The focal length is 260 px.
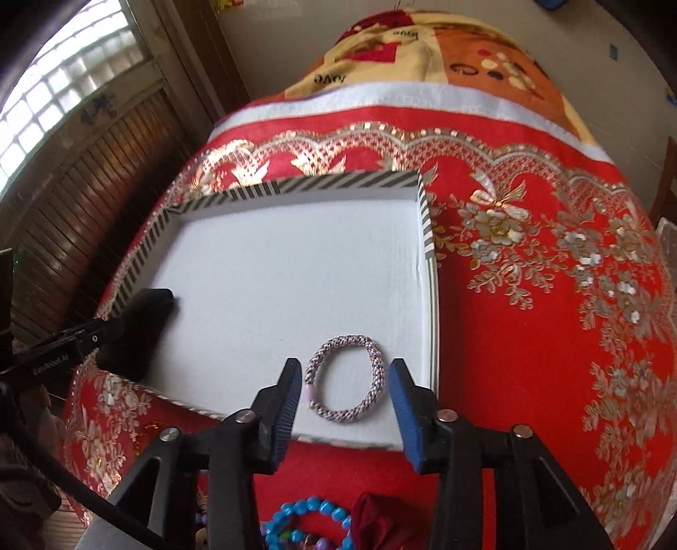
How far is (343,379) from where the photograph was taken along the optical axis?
17.2cm

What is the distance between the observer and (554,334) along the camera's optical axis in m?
0.15

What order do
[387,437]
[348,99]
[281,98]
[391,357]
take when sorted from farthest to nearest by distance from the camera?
[281,98]
[348,99]
[391,357]
[387,437]

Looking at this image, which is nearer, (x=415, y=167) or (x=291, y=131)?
(x=415, y=167)

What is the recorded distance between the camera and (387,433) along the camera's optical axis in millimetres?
148

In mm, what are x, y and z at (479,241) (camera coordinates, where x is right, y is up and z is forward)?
(125, 53, 208)

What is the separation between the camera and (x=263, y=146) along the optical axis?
12.55 inches

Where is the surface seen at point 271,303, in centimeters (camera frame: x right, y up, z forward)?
(-5.8, -0.3, 21.5)

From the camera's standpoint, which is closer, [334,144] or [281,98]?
[334,144]

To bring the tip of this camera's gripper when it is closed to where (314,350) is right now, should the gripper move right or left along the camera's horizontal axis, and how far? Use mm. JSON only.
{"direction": "left", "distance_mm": 20}

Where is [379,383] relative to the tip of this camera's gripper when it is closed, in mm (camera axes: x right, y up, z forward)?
(24, -17, 33)

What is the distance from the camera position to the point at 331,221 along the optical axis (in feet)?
0.81

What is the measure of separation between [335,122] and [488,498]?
0.42m

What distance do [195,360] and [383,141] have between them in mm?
306

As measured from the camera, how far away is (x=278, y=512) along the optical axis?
4.99 inches

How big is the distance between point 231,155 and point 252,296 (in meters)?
0.27

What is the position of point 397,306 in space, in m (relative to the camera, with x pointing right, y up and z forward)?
(0.042, -0.005, 0.191)

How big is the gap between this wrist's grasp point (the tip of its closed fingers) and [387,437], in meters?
0.06

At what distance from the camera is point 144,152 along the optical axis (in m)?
0.39

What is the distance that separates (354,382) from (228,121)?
478 millimetres

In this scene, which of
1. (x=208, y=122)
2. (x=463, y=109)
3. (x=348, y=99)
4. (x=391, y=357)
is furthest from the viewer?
(x=208, y=122)

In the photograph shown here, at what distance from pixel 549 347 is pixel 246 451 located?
0.682ft

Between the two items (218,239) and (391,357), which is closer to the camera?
(391,357)

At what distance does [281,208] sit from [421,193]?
0.15 m

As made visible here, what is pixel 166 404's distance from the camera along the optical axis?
0.615ft

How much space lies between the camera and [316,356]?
176 millimetres

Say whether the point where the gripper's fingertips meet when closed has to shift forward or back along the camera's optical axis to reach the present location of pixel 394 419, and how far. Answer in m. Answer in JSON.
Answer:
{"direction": "forward", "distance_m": 0.023}
